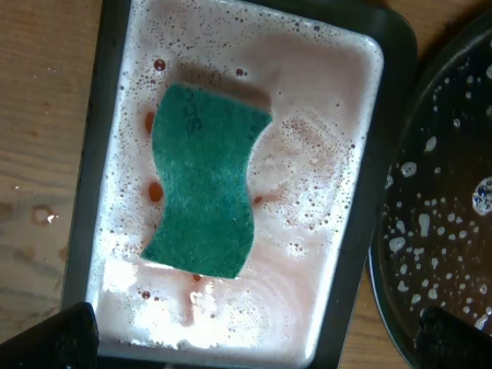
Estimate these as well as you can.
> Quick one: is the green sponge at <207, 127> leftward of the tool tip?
yes
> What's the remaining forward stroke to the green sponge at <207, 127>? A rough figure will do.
about 6 inches
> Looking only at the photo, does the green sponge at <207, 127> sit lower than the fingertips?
no
